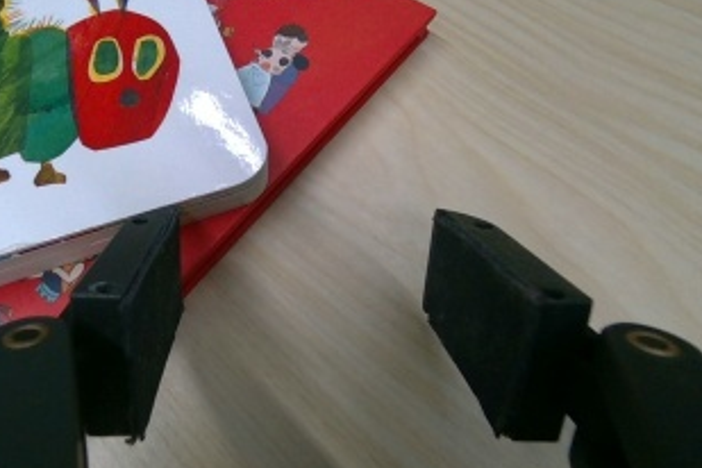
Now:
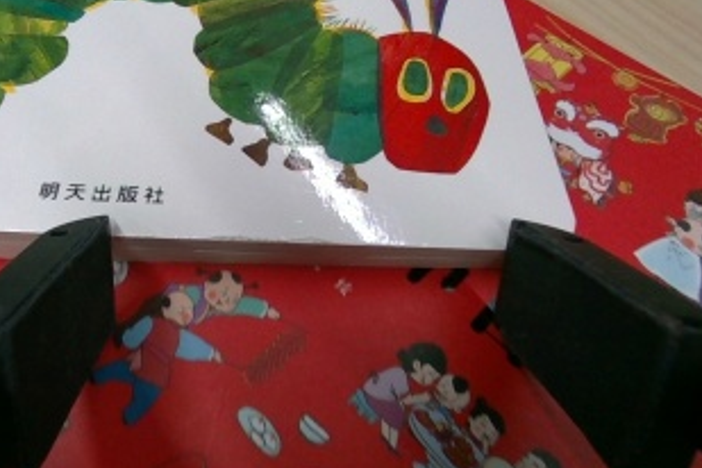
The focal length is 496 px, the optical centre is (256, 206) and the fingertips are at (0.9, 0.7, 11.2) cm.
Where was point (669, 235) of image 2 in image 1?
[252, 62]
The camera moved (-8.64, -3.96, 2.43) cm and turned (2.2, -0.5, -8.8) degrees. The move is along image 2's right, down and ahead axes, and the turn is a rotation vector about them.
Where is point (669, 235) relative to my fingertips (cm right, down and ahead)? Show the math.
Same point in image 1: (252, 62)
Lens distortion: small
With the camera's turn undone = (252, 62) rotated by (-2.2, 0.5, 8.8) degrees = (277, 84)
Parallax in x = 277 − 669 = -392 px
Pixels from centre = 277 − 256 = 21 px
Depth = (focal length × move right − pixels from centre × move ahead) / parallax = (496 × (-8.64) − 21 × 2.43) / (-392) = (-4285.44 − 51.03) / (-392) = -4336.47 / (-392) = 11.1 cm
Right of the camera ≈ 9.4 cm
Down from the camera ≈ 0.6 cm
Offset = (right, down, depth) − fingertips = (9.4, 0.6, 11.1) − (0.9, 0.7, 11.2) = (8.5, -0.1, -0.1) cm
Would the fingertips close on that exact spot? no
